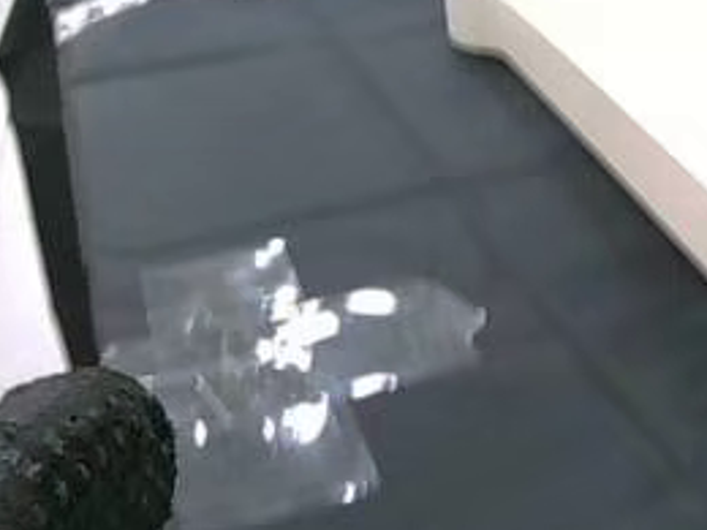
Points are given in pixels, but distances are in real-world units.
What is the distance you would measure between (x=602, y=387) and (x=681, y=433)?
30 mm

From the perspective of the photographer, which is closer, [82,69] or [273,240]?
[273,240]

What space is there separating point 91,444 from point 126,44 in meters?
0.57

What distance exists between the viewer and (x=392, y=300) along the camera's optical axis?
365mm

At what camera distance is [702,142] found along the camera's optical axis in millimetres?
387

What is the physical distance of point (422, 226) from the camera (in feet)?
1.34

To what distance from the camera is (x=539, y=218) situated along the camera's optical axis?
1.330 ft

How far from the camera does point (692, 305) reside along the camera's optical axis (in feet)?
1.13

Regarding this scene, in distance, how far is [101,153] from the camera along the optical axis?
49.8cm

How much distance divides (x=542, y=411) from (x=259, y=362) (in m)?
0.09

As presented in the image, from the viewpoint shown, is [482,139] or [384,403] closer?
[384,403]

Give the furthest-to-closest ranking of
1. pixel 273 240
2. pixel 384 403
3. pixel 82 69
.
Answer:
pixel 82 69
pixel 273 240
pixel 384 403

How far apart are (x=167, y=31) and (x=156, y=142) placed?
16.2 cm

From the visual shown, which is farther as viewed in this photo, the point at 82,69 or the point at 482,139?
the point at 82,69

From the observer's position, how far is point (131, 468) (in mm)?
93

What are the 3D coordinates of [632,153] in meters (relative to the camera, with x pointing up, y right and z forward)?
(0.042, 0.105, 0.411)

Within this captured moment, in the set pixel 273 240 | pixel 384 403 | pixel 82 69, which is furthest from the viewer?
pixel 82 69

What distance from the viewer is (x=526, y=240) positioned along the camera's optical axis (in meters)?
0.39

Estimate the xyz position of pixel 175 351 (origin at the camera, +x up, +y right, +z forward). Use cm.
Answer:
(-2.8, -5.5, 35.1)

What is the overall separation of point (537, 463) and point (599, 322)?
0.07 meters

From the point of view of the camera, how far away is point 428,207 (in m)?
0.42

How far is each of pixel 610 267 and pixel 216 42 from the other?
32.4cm

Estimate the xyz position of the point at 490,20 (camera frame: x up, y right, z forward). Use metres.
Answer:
(0.120, 0.068, 0.544)
